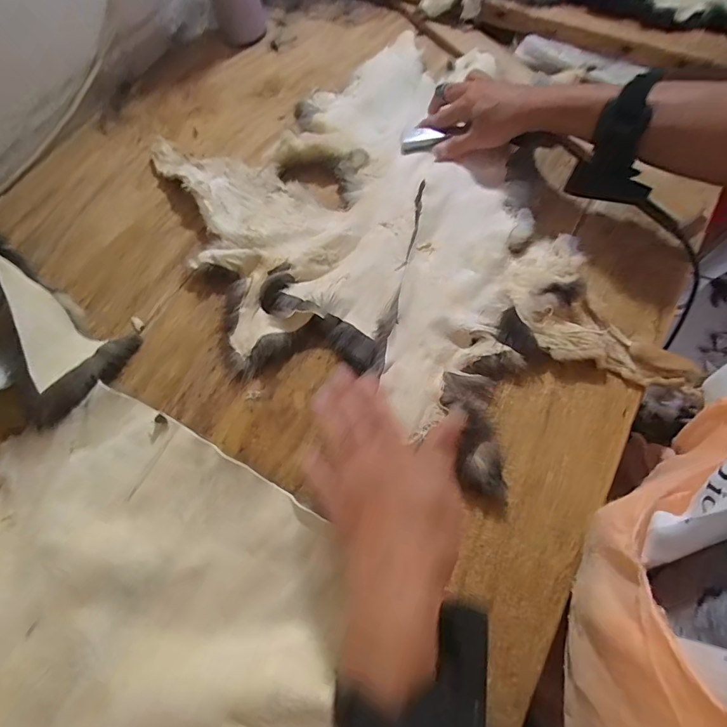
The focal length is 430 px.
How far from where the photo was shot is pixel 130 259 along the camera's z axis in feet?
1.518

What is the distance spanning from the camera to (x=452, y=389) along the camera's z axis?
374 mm

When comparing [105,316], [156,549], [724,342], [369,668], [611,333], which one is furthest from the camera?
[724,342]

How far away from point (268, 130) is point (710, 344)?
59.29 inches

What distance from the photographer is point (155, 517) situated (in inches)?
13.23

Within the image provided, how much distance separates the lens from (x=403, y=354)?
1.252 feet

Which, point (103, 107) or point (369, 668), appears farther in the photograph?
point (103, 107)

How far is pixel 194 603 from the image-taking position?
30.3cm

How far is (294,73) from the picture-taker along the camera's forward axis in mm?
544

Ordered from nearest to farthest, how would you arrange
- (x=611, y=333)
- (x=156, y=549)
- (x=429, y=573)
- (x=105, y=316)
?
1. (x=429, y=573)
2. (x=156, y=549)
3. (x=611, y=333)
4. (x=105, y=316)

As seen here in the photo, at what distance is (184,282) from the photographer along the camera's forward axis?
44.1cm

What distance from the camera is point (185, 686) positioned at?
0.279 meters

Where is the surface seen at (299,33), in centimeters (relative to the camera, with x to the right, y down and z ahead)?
(-8.7, -44.5, 58.0)

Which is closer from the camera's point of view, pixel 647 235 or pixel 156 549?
pixel 156 549

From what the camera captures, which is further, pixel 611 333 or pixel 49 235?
pixel 49 235

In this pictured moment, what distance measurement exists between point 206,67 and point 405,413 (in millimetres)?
547

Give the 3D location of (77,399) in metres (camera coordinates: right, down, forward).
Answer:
(-0.246, 0.031, 0.369)

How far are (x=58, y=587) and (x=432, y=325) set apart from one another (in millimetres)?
357

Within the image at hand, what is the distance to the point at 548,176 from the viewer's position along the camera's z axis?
1.527 ft

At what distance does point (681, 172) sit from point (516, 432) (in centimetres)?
25.6

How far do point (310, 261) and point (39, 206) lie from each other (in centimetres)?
34.5

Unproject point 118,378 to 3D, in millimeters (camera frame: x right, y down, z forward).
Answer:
(-227, 14, 398)

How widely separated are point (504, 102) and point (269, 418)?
366 millimetres
